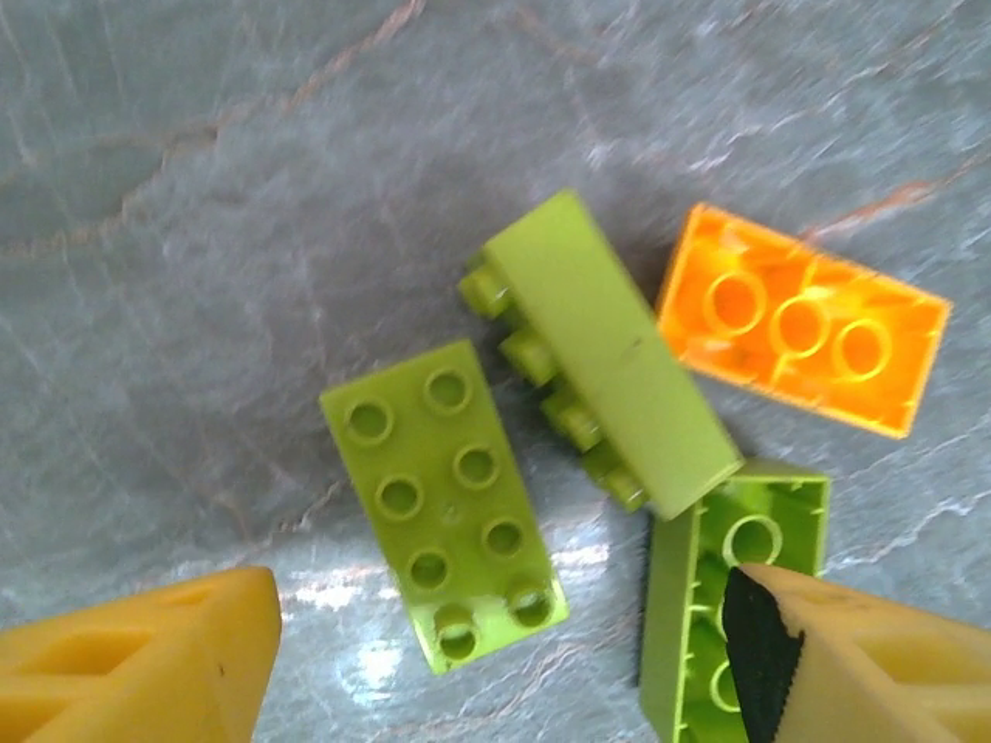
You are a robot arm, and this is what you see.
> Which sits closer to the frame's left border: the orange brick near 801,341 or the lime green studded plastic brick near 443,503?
The lime green studded plastic brick.
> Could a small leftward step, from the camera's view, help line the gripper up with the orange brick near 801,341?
No.
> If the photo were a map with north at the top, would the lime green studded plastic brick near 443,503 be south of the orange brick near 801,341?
Yes.
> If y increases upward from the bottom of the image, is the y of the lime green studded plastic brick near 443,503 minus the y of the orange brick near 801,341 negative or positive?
Negative.
